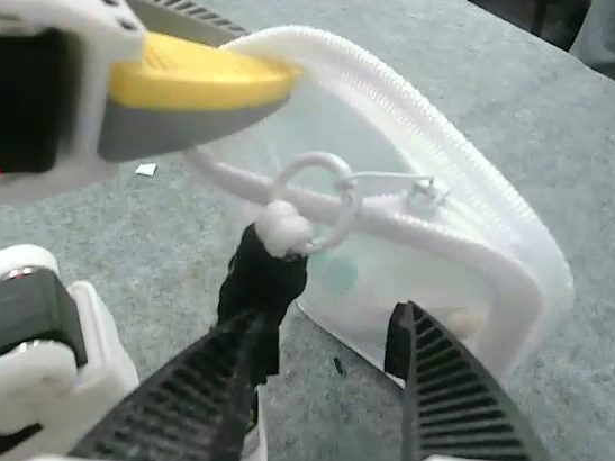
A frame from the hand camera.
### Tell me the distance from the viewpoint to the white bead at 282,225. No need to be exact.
approximately 14 centimeters

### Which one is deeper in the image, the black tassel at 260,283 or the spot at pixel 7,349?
the spot at pixel 7,349

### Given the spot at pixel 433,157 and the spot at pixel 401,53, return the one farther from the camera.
the spot at pixel 401,53

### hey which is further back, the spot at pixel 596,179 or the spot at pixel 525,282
the spot at pixel 596,179

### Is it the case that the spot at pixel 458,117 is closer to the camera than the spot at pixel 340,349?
no

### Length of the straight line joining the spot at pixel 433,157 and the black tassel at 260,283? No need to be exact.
approximately 6 centimeters

